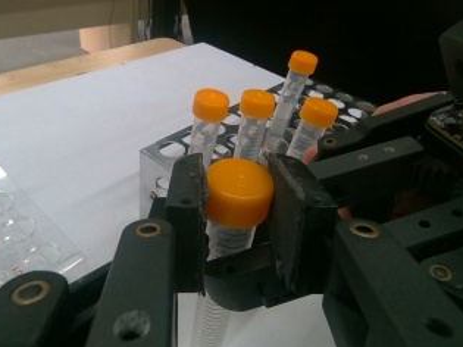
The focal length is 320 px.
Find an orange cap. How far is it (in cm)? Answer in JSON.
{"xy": [240, 185], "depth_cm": 8.9}
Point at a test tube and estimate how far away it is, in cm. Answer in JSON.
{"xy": [210, 106], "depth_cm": 18.2}
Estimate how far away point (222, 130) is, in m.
0.259
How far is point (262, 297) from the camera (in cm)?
10.8
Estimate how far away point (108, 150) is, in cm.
33.8
